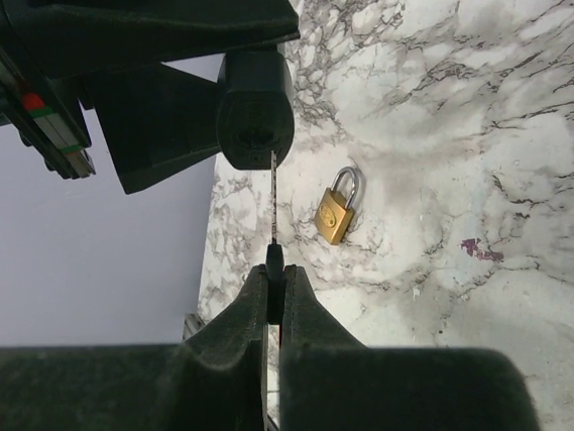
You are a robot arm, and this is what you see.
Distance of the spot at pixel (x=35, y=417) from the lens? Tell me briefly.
Depth: 3.1 cm.

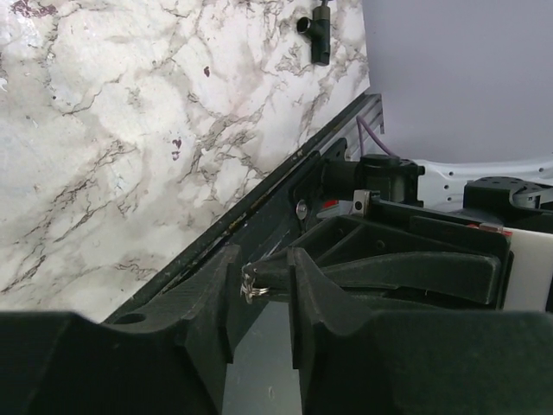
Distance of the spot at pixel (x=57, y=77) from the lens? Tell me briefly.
Depth: 21.9 cm.

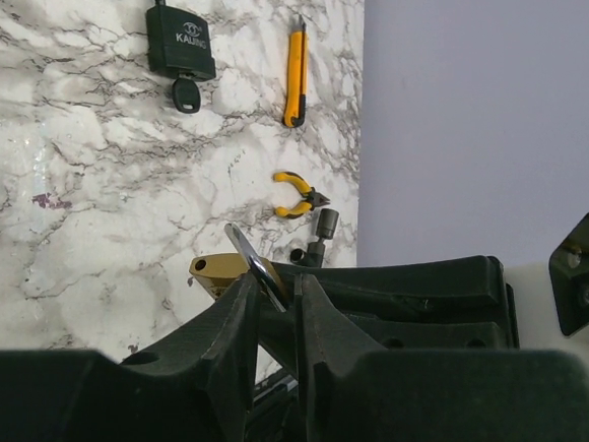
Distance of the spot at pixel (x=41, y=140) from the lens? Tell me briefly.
Depth: 25.0 cm.

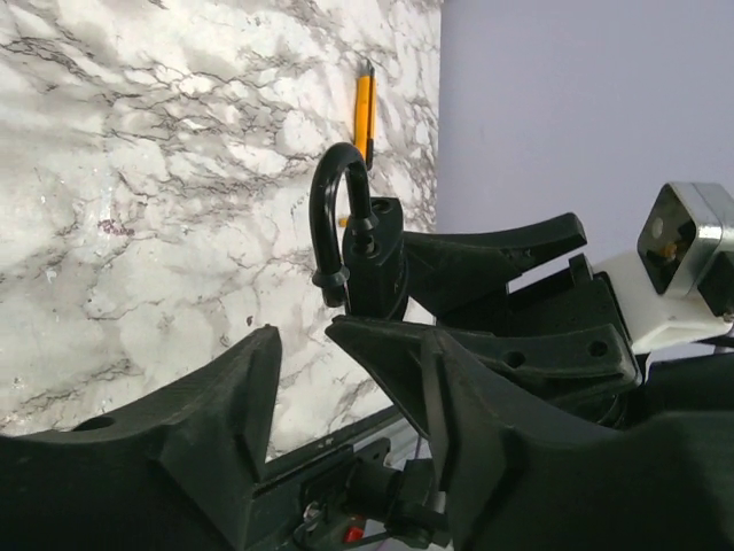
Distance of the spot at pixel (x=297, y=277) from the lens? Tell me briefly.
Depth: 47.4 cm.

